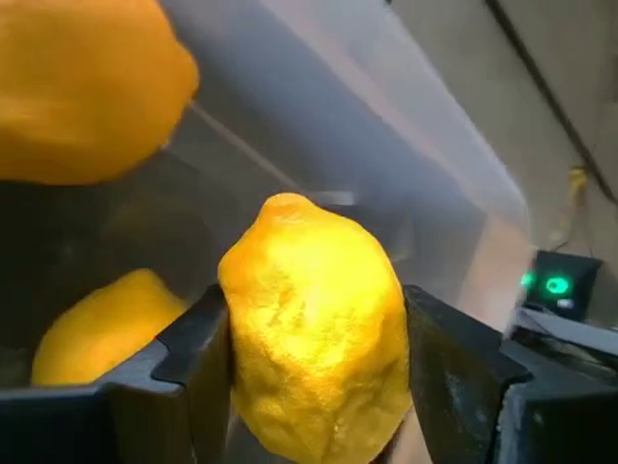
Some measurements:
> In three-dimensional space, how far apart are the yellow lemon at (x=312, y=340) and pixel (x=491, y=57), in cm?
198.0cm
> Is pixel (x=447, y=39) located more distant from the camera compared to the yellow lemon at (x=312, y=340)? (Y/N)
Y.
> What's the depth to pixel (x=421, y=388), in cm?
Around 8.9cm.
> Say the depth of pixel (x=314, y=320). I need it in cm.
Close to 8.7cm.
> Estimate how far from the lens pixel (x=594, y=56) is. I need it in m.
Roughly 2.285m from the viewpoint.
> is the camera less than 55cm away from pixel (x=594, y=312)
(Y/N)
N.
